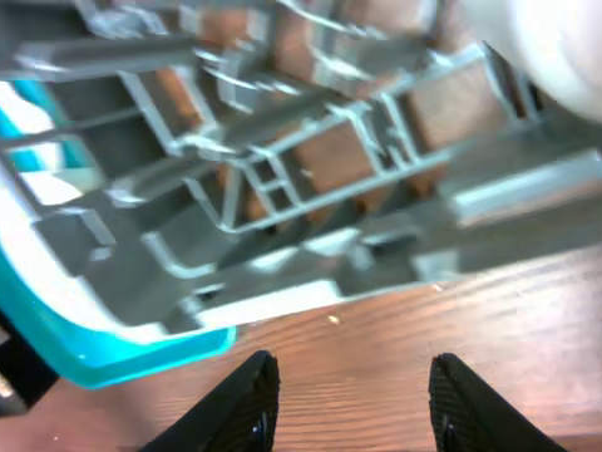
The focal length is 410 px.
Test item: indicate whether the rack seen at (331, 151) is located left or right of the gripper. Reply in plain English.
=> To center on the rack seen at (331, 151), the arm must translate left.
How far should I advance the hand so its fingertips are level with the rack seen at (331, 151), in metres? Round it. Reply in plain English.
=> Along the gripper's pointing direction, the rack seen at (331, 151) lies ahead of the fingertips by 0.14 m.
